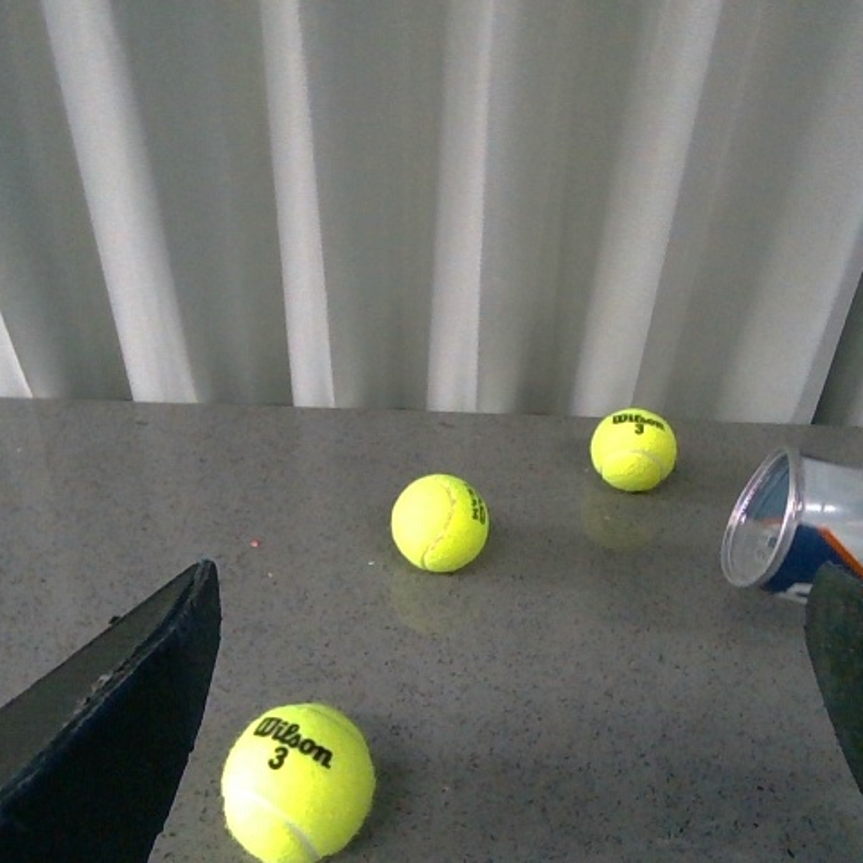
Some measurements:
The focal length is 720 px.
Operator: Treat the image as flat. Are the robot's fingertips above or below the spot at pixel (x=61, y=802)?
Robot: above
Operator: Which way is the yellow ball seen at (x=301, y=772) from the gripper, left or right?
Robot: left
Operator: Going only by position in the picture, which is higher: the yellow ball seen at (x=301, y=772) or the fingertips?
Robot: the fingertips
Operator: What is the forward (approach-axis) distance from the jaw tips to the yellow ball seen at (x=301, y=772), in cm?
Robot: 11.5
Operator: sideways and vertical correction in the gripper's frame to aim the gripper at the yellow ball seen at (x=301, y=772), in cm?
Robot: left by 6.8 and down by 20.4
